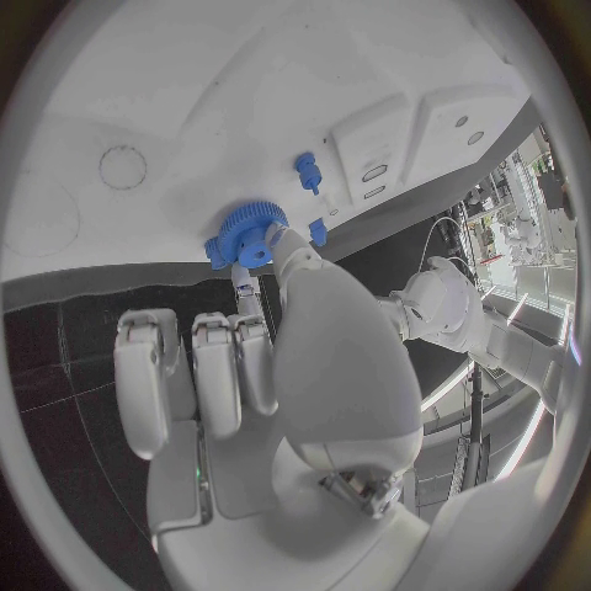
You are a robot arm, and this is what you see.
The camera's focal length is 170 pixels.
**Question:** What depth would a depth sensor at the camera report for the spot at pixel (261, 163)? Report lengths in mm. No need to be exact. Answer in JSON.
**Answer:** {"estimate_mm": 86}

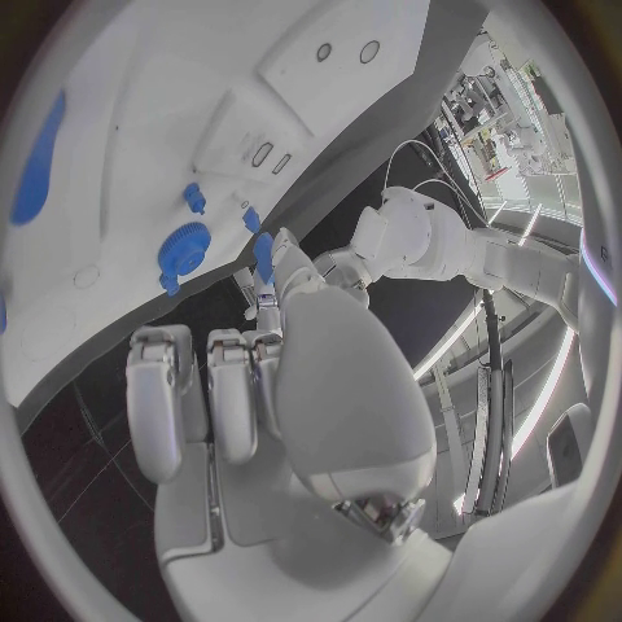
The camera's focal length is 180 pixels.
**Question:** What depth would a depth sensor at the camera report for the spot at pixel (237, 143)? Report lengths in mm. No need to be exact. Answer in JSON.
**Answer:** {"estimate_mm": 106}

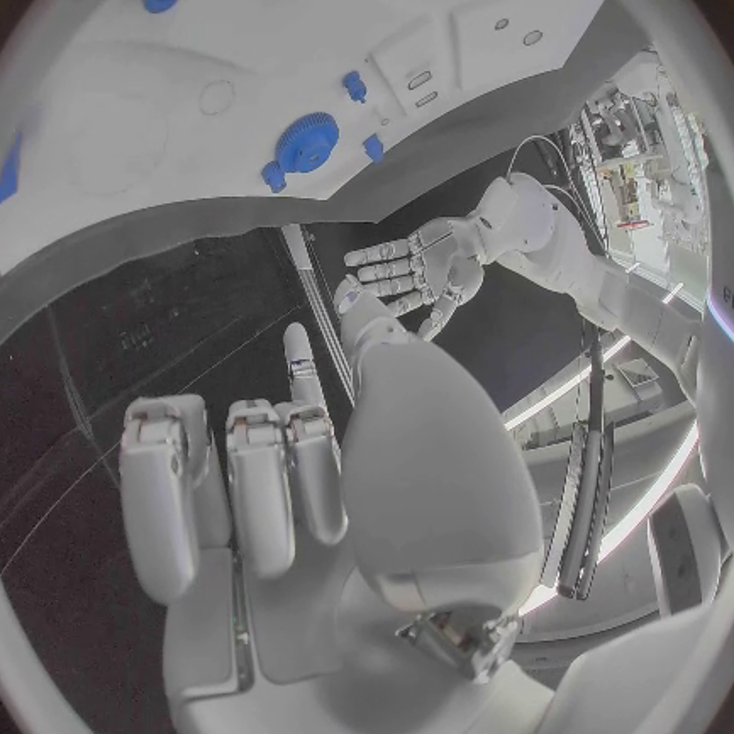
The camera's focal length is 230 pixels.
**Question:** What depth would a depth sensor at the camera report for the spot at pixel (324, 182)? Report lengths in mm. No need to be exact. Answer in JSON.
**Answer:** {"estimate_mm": 282}

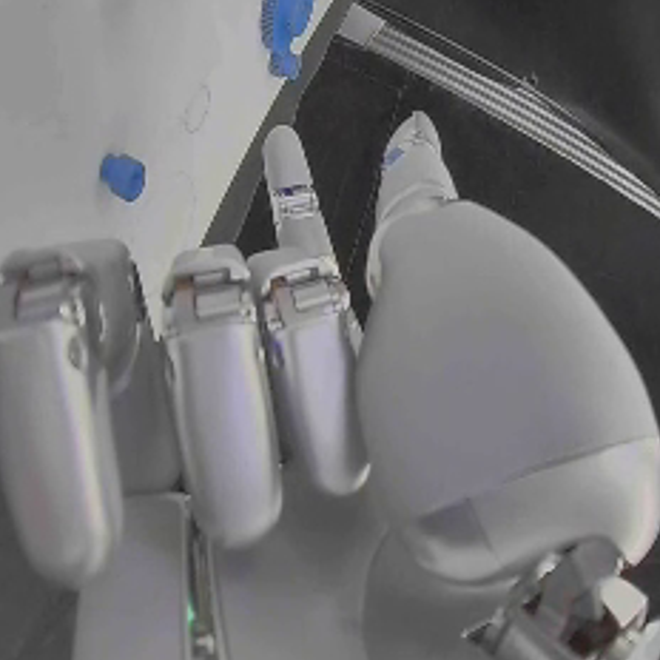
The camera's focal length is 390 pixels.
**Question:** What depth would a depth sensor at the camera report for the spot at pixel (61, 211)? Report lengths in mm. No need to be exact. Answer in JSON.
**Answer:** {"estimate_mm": 118}

